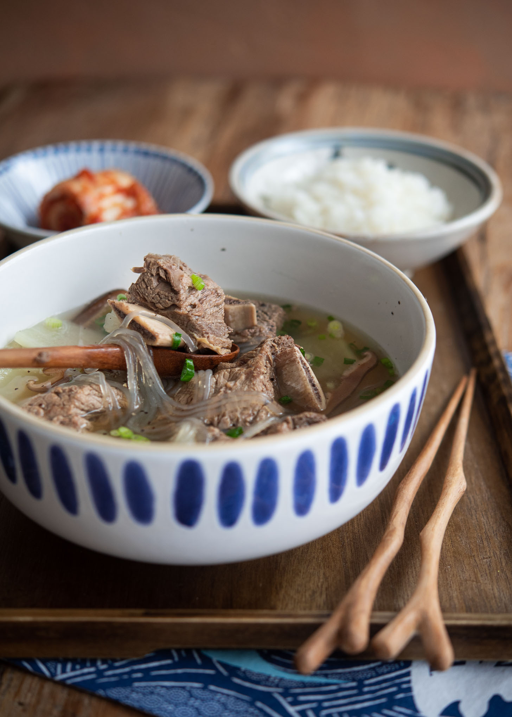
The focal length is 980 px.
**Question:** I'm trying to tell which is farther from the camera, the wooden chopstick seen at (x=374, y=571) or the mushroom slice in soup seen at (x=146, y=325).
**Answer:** I'd go with the mushroom slice in soup.

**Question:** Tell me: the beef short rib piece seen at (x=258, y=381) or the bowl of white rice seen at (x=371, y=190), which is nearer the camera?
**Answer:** The beef short rib piece is nearer the lens.

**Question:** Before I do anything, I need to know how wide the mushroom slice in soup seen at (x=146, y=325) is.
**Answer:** Maybe 11 mm.

